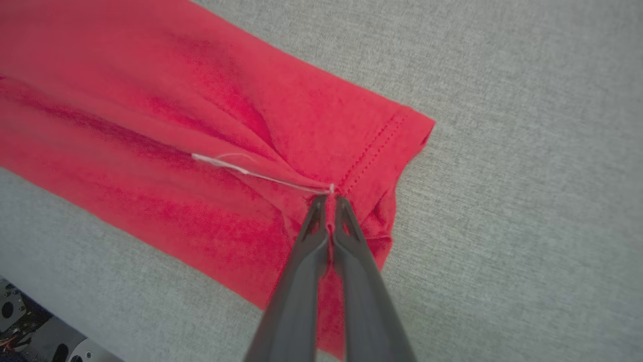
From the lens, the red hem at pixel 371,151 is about one hundred fourteen millimetres away.
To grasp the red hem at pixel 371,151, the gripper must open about nineteen millimetres.
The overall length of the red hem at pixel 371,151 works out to fifty-one millimetres.
